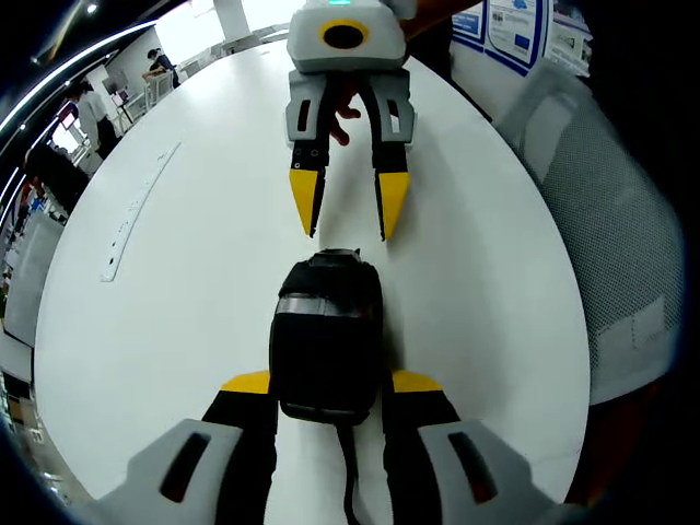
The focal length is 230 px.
[request] what depth is the black tape measure at (326, 335) at
Tell me briefly.
[reply] 77 millimetres or so.
[request] is the spot at pixel (432, 310) behind the spot at pixel (430, 237) depth-wise
[reply] no
[request] The spot at pixel (226, 436) vs the spot at pixel (394, 313): is the first one nearer the camera?
[reply] yes
[request] Is the camera more than 200 millimetres away from the spot at pixel (394, 207)?
[reply] no
